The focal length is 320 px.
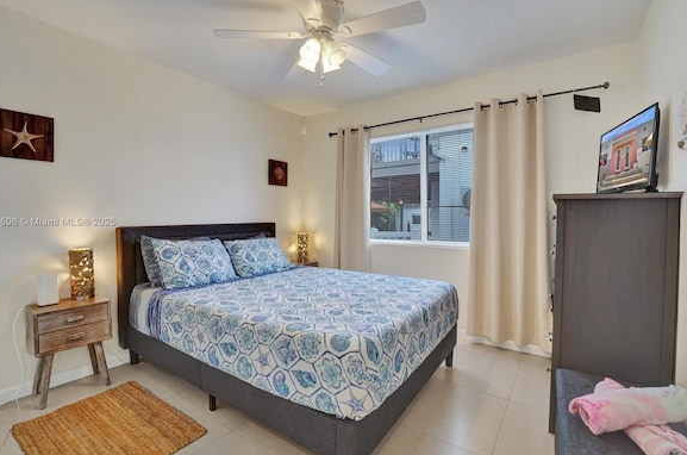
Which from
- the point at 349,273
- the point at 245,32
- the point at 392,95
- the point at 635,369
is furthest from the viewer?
the point at 392,95

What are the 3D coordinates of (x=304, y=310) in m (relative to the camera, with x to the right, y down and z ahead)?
(-0.24, 0.50, 1.98)

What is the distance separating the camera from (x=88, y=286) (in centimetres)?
242

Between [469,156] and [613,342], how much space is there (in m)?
2.20

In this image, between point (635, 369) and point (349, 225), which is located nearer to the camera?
point (635, 369)

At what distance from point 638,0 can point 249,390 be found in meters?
3.35

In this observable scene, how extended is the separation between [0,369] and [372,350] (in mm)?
2530

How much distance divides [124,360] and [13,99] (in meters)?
2.10

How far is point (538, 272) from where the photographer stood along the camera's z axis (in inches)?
111

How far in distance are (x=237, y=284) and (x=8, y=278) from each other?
4.82ft

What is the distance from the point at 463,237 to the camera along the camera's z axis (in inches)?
134

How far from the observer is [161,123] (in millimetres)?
2948

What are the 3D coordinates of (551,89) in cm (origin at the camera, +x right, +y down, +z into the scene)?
(184, -122, 283)

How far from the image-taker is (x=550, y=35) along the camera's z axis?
2.43m

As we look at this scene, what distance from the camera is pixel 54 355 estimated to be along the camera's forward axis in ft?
7.64

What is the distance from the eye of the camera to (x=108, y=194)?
2.64 metres

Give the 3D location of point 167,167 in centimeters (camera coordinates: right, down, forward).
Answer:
(-164, -56, 300)

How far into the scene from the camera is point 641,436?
1.06 metres

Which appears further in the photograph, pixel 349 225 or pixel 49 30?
pixel 349 225

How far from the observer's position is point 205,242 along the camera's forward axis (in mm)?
2895

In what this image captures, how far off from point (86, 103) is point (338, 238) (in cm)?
273

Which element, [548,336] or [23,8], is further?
[548,336]

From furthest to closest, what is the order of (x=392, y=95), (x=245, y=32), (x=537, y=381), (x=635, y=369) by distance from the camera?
(x=392, y=95)
(x=537, y=381)
(x=245, y=32)
(x=635, y=369)
